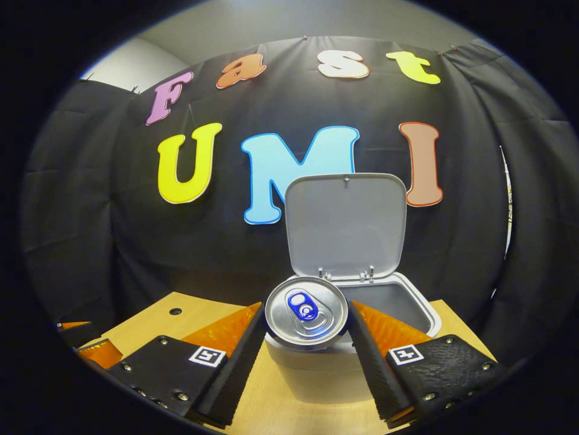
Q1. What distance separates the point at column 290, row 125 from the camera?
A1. Approximately 0.506 metres.

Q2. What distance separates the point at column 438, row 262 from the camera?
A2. Approximately 0.498 metres.

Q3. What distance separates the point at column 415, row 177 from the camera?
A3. Approximately 0.463 metres.

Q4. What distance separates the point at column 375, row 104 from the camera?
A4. Approximately 0.452 metres.

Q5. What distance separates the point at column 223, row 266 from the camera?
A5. Approximately 0.616 metres.

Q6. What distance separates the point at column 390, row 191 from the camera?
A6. Approximately 0.260 metres.

